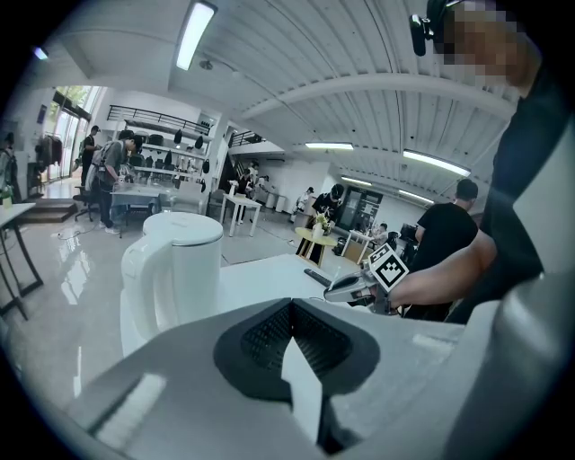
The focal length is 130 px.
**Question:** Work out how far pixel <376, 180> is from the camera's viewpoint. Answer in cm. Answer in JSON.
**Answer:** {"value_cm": 403.0}

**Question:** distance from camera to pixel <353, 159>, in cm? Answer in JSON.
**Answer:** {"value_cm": 360.4}

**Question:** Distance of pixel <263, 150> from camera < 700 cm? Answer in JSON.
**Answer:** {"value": true}

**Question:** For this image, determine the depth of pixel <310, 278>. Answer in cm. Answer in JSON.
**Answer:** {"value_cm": 61.9}

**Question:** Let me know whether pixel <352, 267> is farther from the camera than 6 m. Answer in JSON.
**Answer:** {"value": false}

